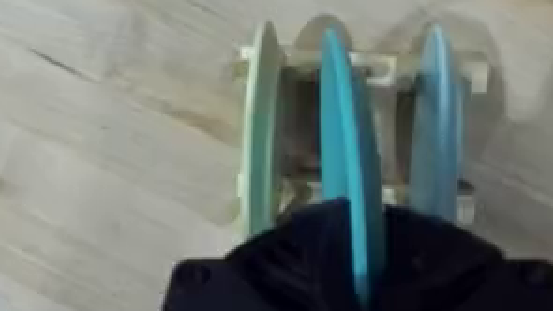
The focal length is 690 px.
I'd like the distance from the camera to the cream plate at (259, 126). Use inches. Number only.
10.2
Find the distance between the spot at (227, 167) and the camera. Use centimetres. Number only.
38.8
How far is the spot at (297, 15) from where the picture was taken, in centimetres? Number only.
36.3
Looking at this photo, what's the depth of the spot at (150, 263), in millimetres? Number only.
411
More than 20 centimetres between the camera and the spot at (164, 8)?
yes
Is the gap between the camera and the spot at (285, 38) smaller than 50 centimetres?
yes
